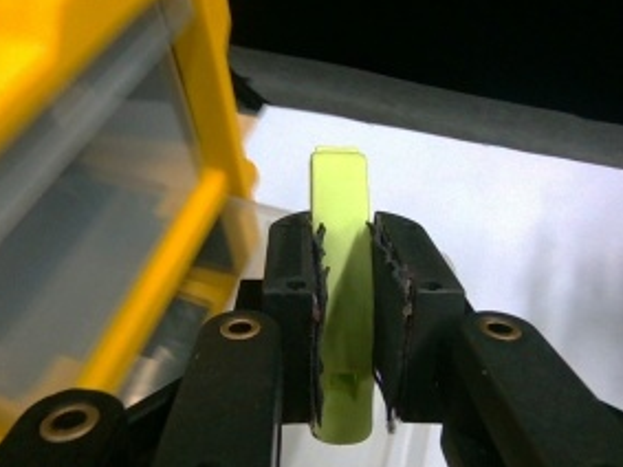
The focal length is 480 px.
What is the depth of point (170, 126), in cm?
16.7
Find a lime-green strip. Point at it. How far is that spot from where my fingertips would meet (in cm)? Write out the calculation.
Where the fingertips would meet: pixel (337, 269), depth ≈ 11.4 cm
Lime-green strip: pixel (337, 164), depth ≈ 9.6 cm
Forward = object depth - fingertip depth = 9.6 - 11.4 = -1.8 cm
Right of the fingertips ≈ -0.1 cm
Down from the fingertips ≈ -2.2 cm
Total distance = √(forward² + right² + down²) = √((-1.8)² + (-0.1)² + (-2.2)²) = 2.8 cm
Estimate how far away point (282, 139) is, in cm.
52.7
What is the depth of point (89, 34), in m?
0.10
